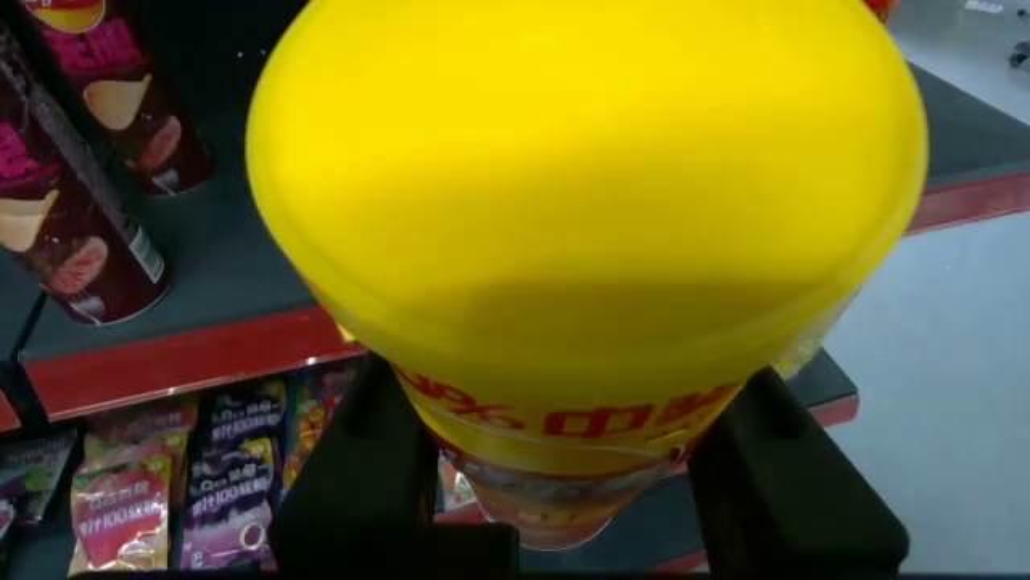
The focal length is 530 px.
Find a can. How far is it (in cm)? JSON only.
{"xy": [90, 34], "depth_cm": 36.0}
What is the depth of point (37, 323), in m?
0.352
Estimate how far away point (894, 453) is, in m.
1.281
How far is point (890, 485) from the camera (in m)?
1.227
